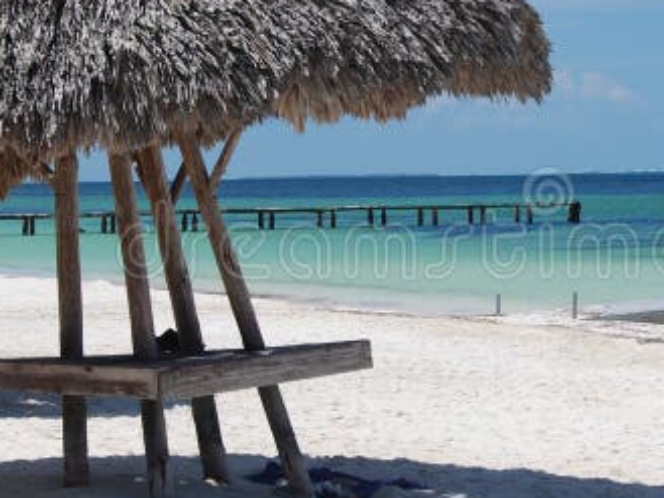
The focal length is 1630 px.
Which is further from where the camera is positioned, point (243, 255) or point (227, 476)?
point (243, 255)

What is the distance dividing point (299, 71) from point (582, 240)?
110 ft

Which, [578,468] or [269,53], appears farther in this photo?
[578,468]

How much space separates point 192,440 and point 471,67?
3070 mm

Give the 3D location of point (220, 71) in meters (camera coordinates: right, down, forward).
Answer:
(-0.37, -0.59, 5.47)

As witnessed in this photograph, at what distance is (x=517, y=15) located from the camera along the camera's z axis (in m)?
6.41

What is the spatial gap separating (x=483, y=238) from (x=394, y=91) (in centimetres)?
3405

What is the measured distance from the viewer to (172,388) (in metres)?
6.02

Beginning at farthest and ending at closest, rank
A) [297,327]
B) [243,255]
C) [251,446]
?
[243,255]
[297,327]
[251,446]

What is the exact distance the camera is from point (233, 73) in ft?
18.1

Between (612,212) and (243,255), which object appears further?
(612,212)

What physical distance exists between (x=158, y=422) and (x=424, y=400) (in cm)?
367

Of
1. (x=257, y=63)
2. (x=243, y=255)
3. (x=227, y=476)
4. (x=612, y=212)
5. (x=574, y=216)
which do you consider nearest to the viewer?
(x=257, y=63)

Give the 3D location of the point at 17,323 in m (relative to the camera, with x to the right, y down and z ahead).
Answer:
(-2.86, 0.68, 15.03)

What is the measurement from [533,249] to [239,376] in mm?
28500

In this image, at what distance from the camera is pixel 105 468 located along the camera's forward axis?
24.0 ft

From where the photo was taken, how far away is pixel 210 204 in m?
6.51

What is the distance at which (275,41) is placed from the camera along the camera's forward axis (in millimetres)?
5582

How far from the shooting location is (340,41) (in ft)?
18.6

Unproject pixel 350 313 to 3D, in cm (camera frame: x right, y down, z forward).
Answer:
(18, 64, 1623)

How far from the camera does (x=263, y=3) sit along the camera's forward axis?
5653mm

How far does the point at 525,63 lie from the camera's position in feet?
21.1

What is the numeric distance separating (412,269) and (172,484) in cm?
2054
